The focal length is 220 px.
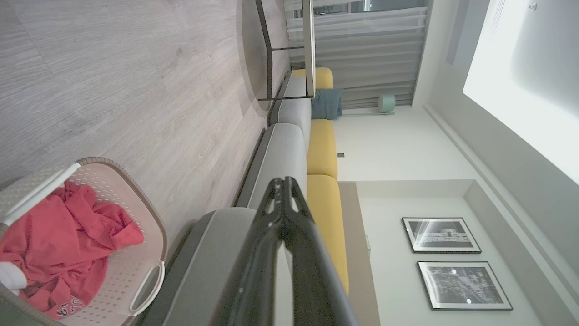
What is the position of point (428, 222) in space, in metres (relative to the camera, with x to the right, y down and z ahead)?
(1.709, 0.735, 2.724)

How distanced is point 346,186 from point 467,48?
289.7 cm

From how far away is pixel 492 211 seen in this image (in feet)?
7.639

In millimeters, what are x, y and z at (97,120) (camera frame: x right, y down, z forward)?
(-453, -100, 502)

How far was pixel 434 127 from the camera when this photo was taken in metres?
3.933

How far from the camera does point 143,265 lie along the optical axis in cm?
48.6

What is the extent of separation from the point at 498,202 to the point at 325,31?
3.423 meters

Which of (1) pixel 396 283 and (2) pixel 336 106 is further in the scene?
(2) pixel 336 106

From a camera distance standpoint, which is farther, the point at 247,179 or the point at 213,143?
the point at 247,179

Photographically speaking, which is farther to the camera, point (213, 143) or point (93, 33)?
point (213, 143)

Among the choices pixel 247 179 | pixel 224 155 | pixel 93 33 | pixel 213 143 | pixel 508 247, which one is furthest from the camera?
pixel 508 247

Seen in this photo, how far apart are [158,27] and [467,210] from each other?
351.7 centimetres

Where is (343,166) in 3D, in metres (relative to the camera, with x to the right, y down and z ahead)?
(0.779, 0.050, 3.217)

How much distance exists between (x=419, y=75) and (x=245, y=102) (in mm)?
3891

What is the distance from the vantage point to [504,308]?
1.785 m

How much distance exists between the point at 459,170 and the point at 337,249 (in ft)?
7.789

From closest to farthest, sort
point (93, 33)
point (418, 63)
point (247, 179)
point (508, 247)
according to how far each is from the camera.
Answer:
point (93, 33) → point (247, 179) → point (508, 247) → point (418, 63)

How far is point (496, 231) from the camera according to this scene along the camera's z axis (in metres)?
2.262

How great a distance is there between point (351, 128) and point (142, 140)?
12.635ft

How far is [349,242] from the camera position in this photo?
6.963 feet

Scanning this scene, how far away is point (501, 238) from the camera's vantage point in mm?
2183

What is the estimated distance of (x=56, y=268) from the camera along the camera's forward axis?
0.361m

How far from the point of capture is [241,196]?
126.7cm
